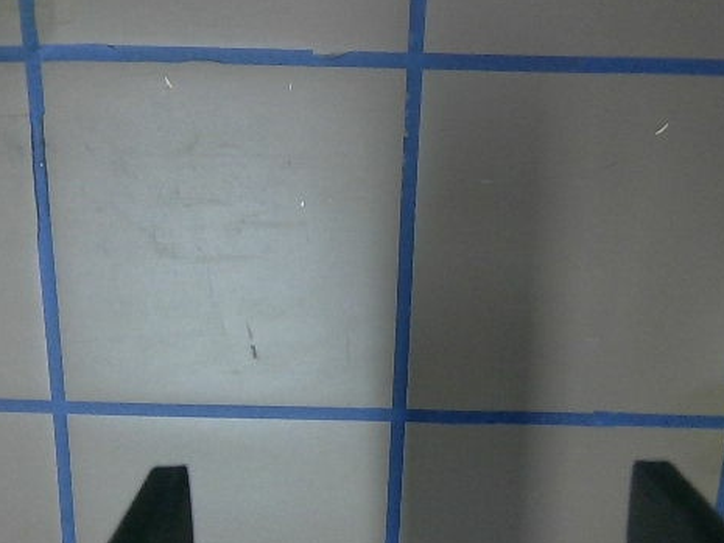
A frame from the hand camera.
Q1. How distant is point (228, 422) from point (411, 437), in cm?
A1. 13 cm

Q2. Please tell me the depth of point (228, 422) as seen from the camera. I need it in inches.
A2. 20 in

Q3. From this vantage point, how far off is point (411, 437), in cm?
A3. 51 cm

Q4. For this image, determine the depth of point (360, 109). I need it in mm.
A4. 466 mm

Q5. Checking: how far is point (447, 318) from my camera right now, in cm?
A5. 49 cm

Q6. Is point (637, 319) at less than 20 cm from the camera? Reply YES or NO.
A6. NO

